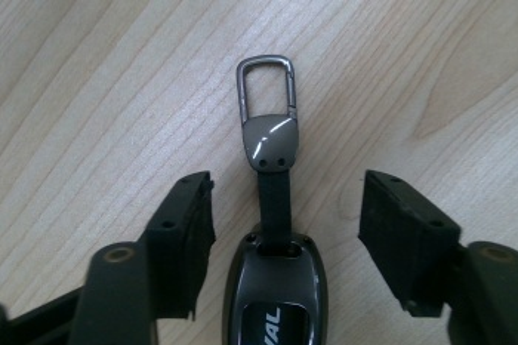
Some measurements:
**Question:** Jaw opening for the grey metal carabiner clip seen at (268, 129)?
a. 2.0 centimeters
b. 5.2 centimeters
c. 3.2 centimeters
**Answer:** a. 2.0 centimeters

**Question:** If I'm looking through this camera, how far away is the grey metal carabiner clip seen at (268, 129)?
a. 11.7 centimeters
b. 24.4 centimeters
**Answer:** a. 11.7 centimeters

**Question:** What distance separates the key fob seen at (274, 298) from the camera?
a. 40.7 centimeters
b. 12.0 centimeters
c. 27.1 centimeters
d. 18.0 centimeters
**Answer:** b. 12.0 centimeters

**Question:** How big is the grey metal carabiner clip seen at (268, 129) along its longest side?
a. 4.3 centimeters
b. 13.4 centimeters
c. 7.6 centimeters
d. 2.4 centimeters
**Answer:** a. 4.3 centimeters

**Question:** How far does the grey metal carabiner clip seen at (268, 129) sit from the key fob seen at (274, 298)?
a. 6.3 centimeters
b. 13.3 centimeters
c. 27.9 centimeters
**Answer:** a. 6.3 centimeters

